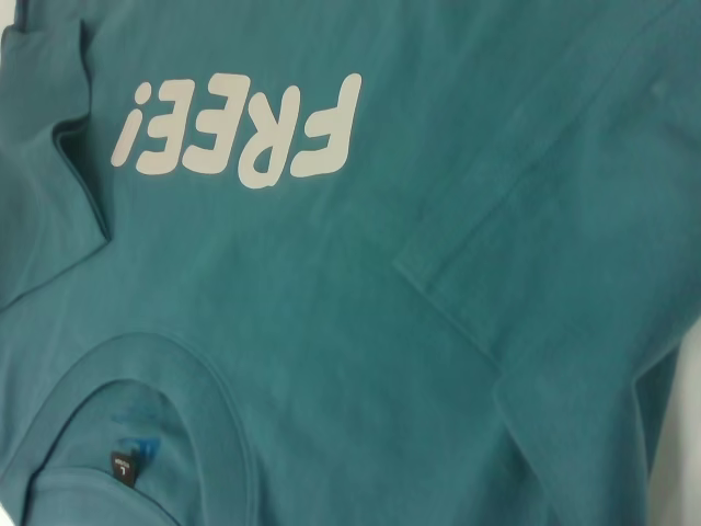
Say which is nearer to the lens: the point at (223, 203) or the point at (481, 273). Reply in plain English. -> The point at (481, 273).
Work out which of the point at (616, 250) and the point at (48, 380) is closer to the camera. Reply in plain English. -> The point at (616, 250) is closest.
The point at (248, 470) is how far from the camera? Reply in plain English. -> Approximately 28 cm.
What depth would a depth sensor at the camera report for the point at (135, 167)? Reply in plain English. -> 38 cm, roughly.
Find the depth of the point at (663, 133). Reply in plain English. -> 21 cm.
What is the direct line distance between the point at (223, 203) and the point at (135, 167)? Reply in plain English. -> I'd say 8 cm.
